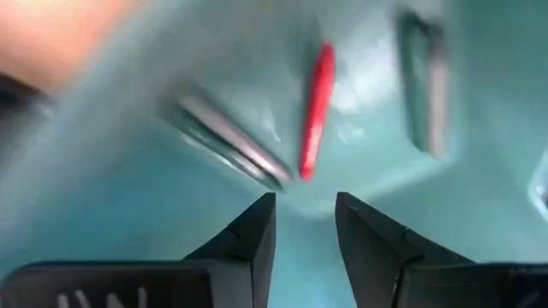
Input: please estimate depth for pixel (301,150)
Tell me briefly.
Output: Roughly 15.9 cm.
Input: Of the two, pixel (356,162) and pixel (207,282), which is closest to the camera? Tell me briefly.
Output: Looks like pixel (207,282).
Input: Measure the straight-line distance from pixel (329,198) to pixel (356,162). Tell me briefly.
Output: Roughly 4.3 cm in a straight line.
